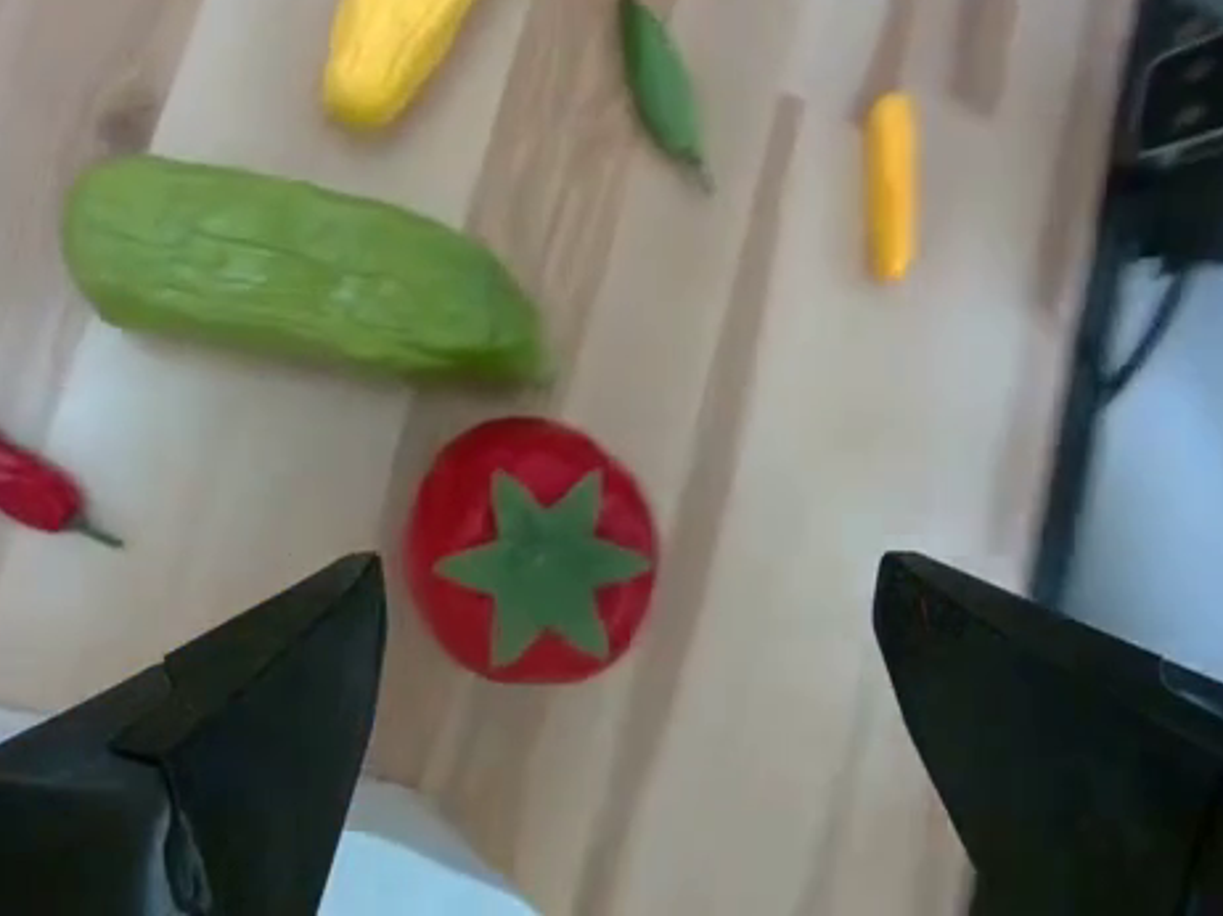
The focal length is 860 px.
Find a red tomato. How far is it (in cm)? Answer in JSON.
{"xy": [530, 448], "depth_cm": 20.5}
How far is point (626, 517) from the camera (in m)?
0.206
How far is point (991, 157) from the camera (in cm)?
32.0
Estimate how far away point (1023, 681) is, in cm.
7.8
